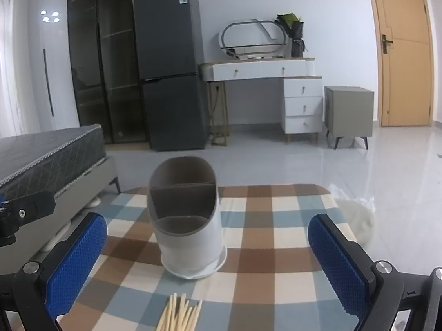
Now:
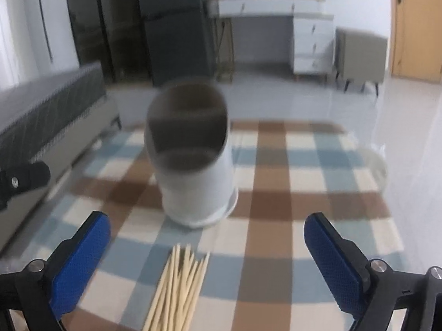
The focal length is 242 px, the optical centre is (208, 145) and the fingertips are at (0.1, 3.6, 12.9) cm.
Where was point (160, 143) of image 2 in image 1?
[159, 210]
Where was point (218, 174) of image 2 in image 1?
[209, 234]
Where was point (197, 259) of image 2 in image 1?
[191, 305]
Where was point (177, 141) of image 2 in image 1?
[173, 209]
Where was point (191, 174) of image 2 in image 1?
[186, 234]
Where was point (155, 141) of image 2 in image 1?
[155, 207]
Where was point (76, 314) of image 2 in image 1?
out of view
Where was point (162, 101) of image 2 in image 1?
[162, 173]
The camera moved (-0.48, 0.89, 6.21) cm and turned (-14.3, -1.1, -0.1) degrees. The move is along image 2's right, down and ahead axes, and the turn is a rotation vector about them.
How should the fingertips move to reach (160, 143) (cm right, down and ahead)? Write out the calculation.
Same point in image 1: (159, 210)
Lens distortion: small
With the camera's turn undone = (159, 210) rotated by (14.3, 1.1, 0.1) degrees = (165, 148)
Disparity in x = 165 − 160 = 5 px, too small to triangulate
Depth by eye ≈ 32.5 cm
Right of the camera ≈ -6.6 cm
Down from the camera ≈ -0.2 cm
Offset = (right, down, depth) − fingertips = (-6.6, -0.2, 32.5) − (0.1, 3.6, 12.9) = (-6.7, -3.8, 19.6) cm
Between the fingers? no
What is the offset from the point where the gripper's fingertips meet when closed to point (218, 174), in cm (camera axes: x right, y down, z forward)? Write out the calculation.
Same point in image 1: (209, 234)
Lens distortion: small
With the camera's turn undone = (209, 234) rotated by (14.3, 1.1, 0.1) degrees = (213, 170)
Disparity in x = 213 − 218 = -5 px, too small to triangulate
Depth by eye ≈ 28.8 cm
Right of the camera = (x − centre x) × depth / focal length = (218 − 208) × 28.8 / 242 = 1.2 cm
Down from the camera = (y − centre y) × depth / focal length = (174 − 145) × 28.8 / 242 = 3.5 cm
Offset = (right, down, depth) − fingertips = (1.2, 3.5, 28.8) − (0.1, 3.6, 12.9) = (1.1, -0.1, 15.9) cm
Between the fingers? no
